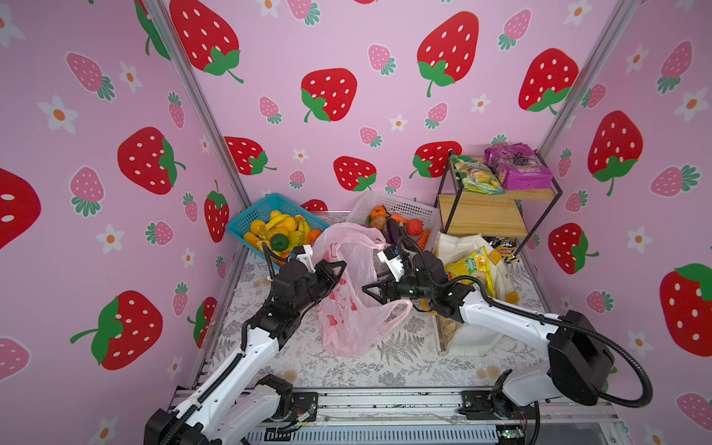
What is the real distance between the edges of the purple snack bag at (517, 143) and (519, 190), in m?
0.196
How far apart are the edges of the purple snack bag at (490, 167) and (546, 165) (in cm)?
15.9
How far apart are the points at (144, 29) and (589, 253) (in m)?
1.373
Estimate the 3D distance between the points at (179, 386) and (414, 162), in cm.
109.2
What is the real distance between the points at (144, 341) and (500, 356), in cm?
99.7
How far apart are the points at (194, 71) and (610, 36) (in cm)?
119.3
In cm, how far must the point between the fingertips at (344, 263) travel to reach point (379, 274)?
10.4
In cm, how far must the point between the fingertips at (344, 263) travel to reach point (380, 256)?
11.4
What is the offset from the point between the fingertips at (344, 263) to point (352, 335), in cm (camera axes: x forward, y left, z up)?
1.7, -2.0, -20.9
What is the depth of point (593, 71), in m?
0.803
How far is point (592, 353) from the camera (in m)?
0.461
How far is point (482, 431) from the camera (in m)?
0.719
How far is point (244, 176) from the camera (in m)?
1.125
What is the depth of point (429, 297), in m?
0.673
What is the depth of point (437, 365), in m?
0.831
